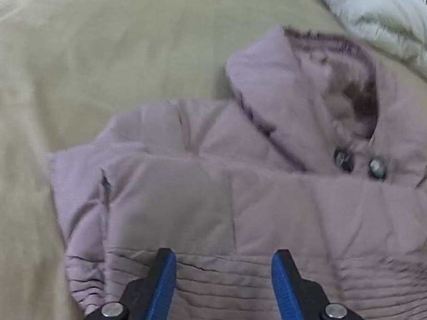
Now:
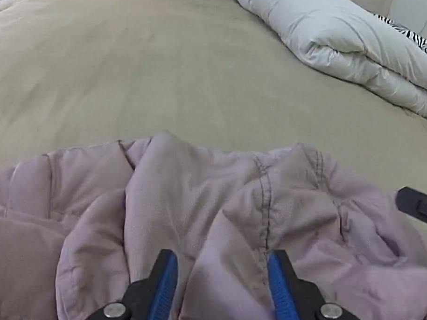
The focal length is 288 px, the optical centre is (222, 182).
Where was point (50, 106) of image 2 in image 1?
[146, 55]
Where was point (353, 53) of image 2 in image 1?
[399, 31]
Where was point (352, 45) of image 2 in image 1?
[398, 24]
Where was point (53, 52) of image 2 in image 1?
[130, 3]
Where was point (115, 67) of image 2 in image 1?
[195, 23]
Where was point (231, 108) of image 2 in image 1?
hidden
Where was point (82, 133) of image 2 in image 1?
[184, 82]
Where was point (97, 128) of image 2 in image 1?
[197, 79]
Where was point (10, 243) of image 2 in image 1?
[188, 174]
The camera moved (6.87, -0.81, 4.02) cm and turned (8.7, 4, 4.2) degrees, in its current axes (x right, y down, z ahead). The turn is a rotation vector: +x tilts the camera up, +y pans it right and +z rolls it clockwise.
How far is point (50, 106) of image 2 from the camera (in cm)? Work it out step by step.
Same point in image 1: (146, 55)
Lens distortion: too large to triangulate
Depth ~ 25.5 cm
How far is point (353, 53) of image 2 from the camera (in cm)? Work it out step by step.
Same point in image 1: (399, 31)
Lens distortion: too large to triangulate
Depth ~ 69.6 cm
